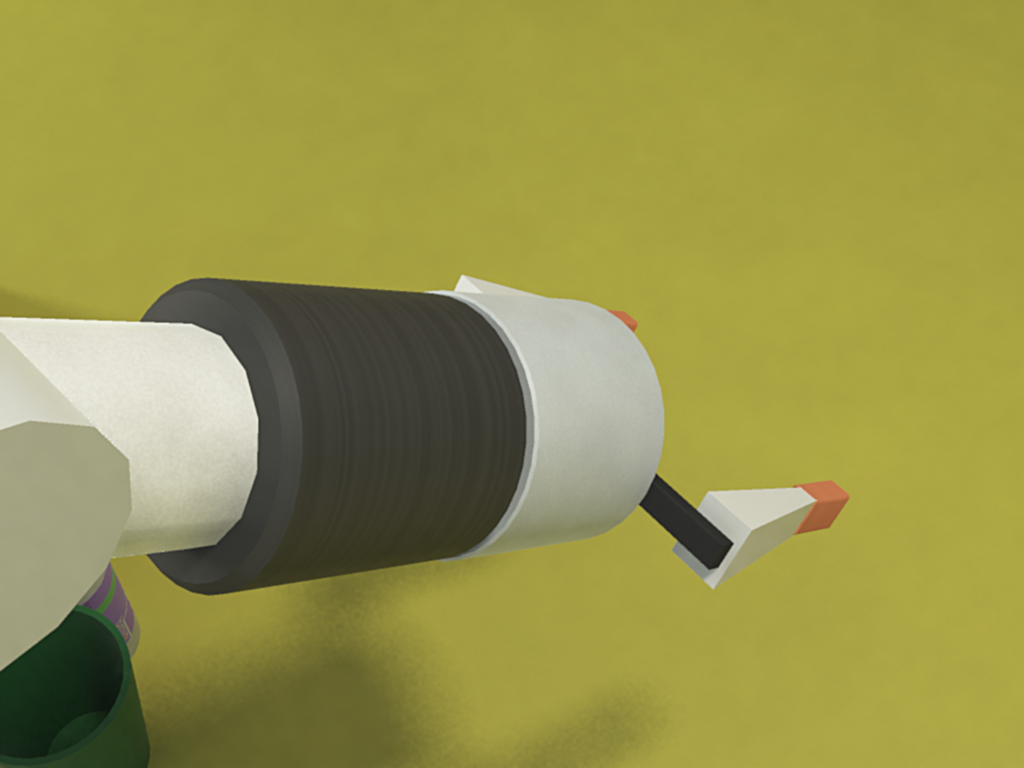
- Is the point at (x=358, y=339) less than 70 centimetres away from where the picture was taken?
- yes
- Is the point at (x=113, y=632) less than 90 centimetres away from where the picture was taken?
- yes
- Is the point at (x=71, y=388) less than 34 centimetres away from where the picture was taken?
- yes
- Is the point at (x=884, y=159) less than 100 centimetres away from where the picture was taken?
- yes
- Is the point at (x=445, y=566) less than 45 centimetres away from where the picture was taken?
- no
- Is the point at (x=628, y=311) less than 40 centimetres away from where the picture was taken?
- no
